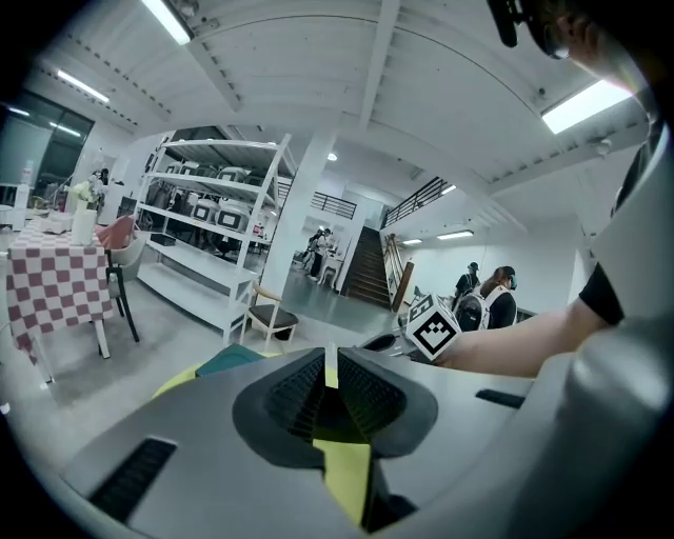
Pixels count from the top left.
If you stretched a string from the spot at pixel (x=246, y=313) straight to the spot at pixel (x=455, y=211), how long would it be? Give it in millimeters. 3847 millimeters
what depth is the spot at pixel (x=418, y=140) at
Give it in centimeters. 156.7 centimeters
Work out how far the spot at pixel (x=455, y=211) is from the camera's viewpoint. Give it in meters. 2.658 meters
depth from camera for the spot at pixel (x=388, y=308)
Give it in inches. 147.0 inches
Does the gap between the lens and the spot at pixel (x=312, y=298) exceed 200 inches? No
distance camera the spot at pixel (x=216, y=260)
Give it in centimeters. 165.3 centimeters
